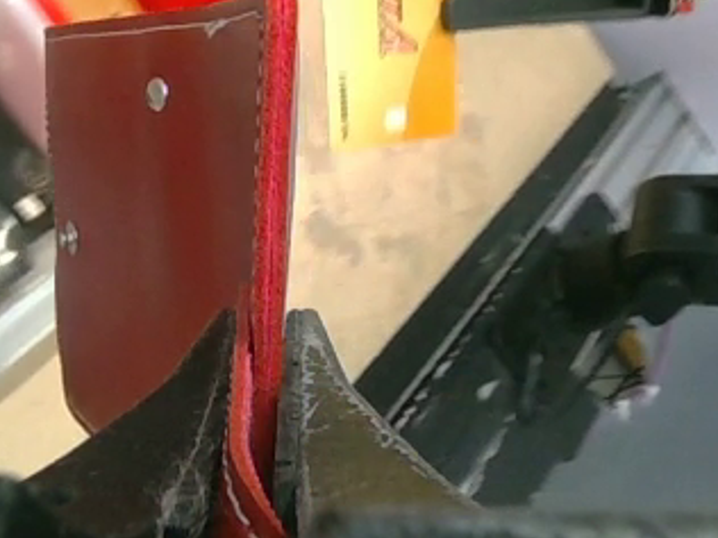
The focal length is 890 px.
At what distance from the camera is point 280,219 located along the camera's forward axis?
0.415 ft

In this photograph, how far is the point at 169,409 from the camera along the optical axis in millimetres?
99

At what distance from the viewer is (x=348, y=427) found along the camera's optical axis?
0.315 feet

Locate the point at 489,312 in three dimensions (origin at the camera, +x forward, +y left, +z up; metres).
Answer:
(0.653, -0.094, -0.030)

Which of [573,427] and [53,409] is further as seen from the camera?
[573,427]

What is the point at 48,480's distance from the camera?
7.8 centimetres

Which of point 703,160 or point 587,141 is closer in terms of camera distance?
point 587,141

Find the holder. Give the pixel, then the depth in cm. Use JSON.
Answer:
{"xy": [169, 200], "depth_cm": 15.8}

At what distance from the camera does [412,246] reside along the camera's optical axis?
0.625 meters

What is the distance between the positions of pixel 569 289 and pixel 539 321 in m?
0.035

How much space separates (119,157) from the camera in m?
0.174

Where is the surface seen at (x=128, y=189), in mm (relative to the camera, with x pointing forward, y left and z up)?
(171, 45, 16)

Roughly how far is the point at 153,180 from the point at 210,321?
31 mm

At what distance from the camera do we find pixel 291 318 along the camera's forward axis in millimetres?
141

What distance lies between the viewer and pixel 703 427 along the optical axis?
2.518 feet

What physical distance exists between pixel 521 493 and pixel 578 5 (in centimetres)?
37.5

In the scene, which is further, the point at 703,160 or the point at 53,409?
the point at 703,160

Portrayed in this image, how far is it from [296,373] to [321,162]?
48.6cm
